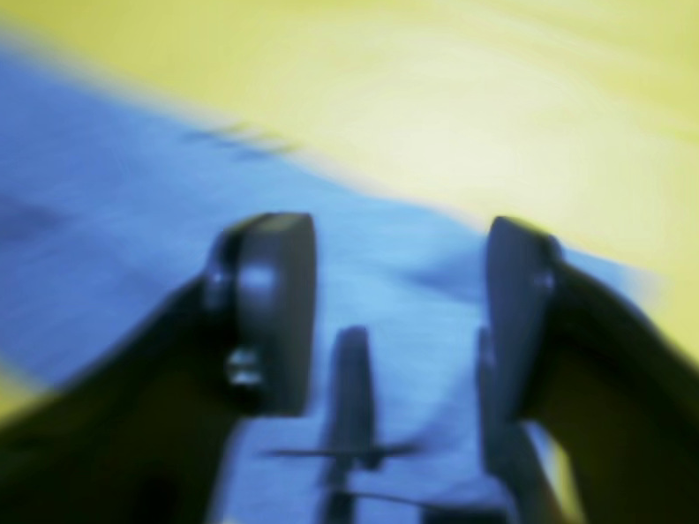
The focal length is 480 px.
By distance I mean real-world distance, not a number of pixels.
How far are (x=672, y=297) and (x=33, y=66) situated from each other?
0.39m

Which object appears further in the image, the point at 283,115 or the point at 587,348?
the point at 283,115

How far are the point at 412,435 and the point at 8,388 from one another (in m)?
0.19

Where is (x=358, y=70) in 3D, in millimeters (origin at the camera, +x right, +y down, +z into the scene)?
(6, -116, 294)

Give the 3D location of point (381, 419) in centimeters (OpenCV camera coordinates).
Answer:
(1.5, 7.3, 22.3)

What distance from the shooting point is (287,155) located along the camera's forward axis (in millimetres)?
277

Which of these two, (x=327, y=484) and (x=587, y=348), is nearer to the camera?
(x=587, y=348)

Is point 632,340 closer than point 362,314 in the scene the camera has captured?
Yes

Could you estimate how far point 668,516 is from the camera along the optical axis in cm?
5.6

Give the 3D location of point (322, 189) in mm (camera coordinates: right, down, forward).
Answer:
(-14, -40, 269)

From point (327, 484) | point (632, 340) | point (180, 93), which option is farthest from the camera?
point (180, 93)

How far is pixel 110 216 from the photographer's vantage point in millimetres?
268

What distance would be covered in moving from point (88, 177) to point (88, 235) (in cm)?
3.4

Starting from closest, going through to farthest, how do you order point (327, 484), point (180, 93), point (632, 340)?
point (632, 340)
point (327, 484)
point (180, 93)

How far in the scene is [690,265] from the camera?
249mm

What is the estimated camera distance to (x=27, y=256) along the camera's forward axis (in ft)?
0.86

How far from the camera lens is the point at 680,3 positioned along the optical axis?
1.001 feet

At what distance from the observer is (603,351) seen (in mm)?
69

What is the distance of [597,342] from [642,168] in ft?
0.81

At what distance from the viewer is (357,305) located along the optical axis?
24.9 centimetres

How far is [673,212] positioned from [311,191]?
20.5cm

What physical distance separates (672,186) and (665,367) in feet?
0.83

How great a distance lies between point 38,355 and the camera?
248mm
